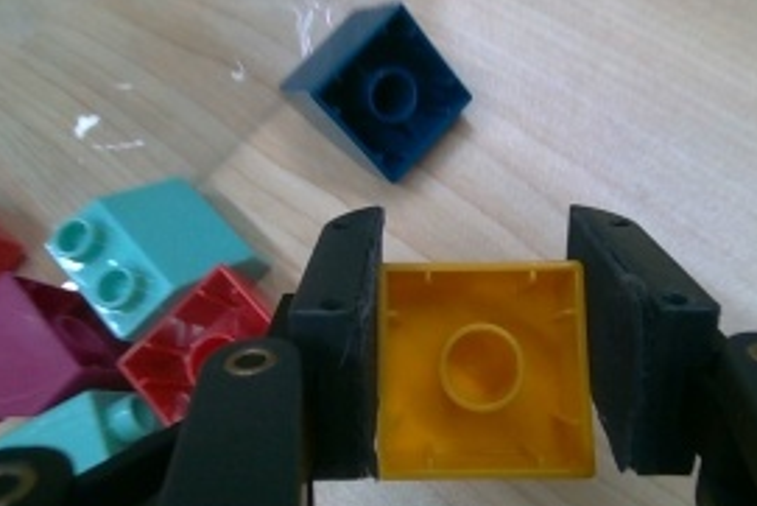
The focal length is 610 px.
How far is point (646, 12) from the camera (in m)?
0.170
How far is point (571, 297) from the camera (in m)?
0.091
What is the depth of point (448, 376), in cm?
8.9
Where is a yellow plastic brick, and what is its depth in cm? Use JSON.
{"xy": [484, 356], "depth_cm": 9.0}
